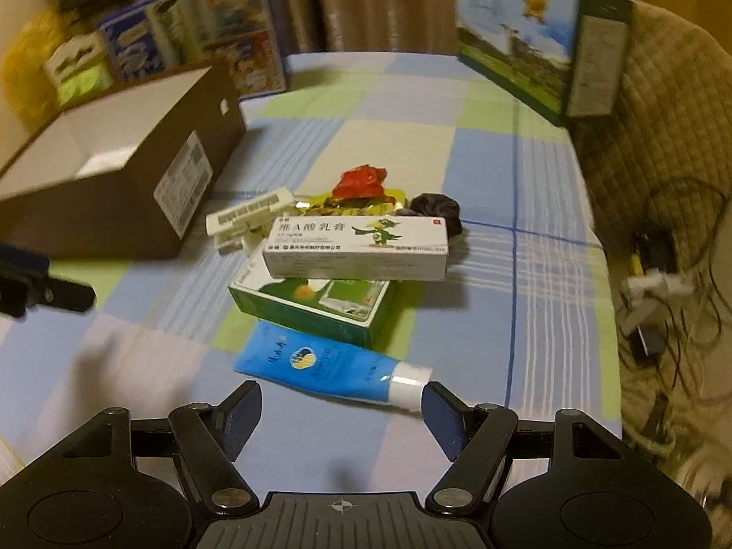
For a two-finger grasp, how wide is the red sachet?
about 4.2 cm
how long the small white carton at pixel (349, 246) is?
about 12.6 cm
For my depth test, please say which of the dark scrunchie and the small white carton at pixel (349, 246) is the farther object.
the dark scrunchie
The small white carton at pixel (349, 246) less wide than 2 cm?
no
Which is farther from the spot the photo was taken from, the red sachet or the brown box?
the red sachet
